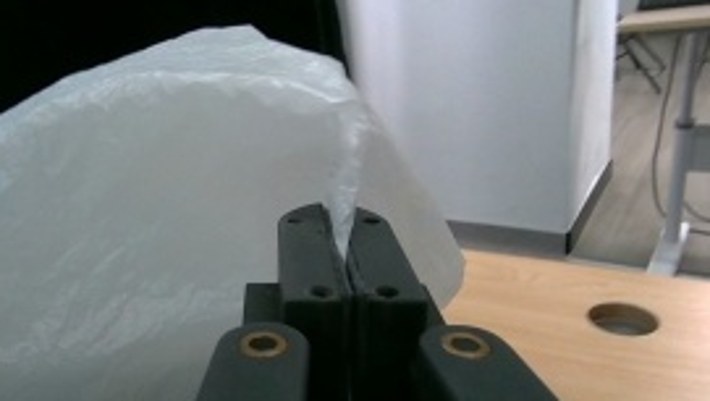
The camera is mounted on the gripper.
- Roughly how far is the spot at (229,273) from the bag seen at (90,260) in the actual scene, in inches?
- Roughly 1.3 in.
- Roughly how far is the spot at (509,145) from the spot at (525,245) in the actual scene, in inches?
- Roughly 12.8 in.
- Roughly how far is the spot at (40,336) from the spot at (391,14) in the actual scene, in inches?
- Roughly 74.0 in.
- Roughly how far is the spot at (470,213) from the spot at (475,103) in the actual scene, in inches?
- Roughly 15.0 in.
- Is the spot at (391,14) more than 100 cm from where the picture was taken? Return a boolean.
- True
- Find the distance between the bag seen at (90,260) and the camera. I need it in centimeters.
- Roughly 12.4 cm.
